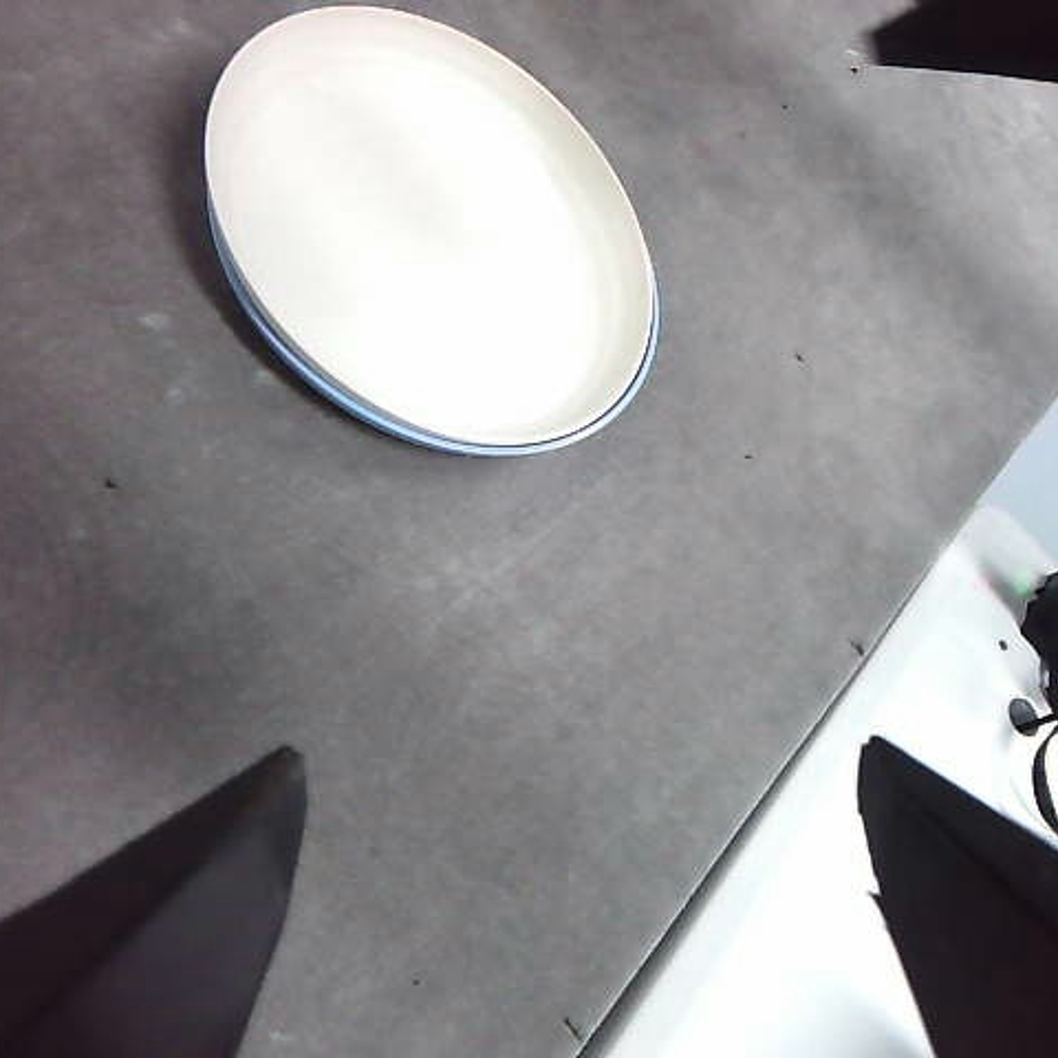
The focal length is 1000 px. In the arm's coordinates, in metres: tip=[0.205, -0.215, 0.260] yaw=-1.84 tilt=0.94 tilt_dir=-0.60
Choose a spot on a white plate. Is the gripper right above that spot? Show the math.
White plate: at (428, 236)
Spot straight below the gripper: (280, 970)
Offset right in the image ~ 0.018 m
Offset up in the image ~ 0.304 m
Image right, in the arm's axes = (cos(yaw), sin(yaw)) = (cos(-1.84), sin(-1.84)) = (-0.266, -0.964)
Image up, in the arm's axes = (-sin(yaw), cos(yaw)) = (0.964, -0.266)
Move = offset right * image right + offset up * image up = 0.018 * (-0.266, -0.964) + 0.304 * (0.964, -0.266) = (0.288, -0.098) m
Goal = tip + move = (0.205, -0.215) + (0.288, -0.098) = (0.493, -0.313) m
Length of the move = sqrt(0.288**2 + (-0.098)**2) = 0.304 m
Lined up (within 0.02 m)? 0.304 >= 0.02, so no
